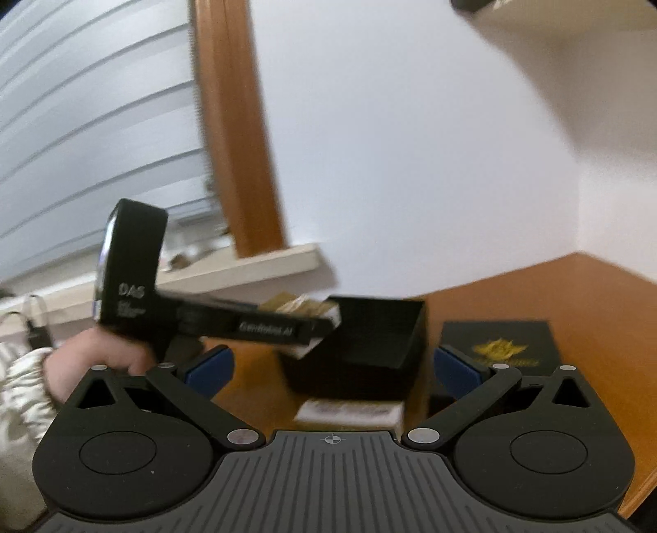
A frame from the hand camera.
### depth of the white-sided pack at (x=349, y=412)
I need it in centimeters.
20.2 cm

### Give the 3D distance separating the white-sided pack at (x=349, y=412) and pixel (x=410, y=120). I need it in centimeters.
38.6 cm

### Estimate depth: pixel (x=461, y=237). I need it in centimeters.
46.2 cm

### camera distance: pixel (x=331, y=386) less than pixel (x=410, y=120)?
Yes

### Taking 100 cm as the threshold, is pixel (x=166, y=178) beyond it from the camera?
No

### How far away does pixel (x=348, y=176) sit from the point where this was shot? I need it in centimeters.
41.1 cm

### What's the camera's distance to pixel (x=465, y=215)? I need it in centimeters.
45.3 cm

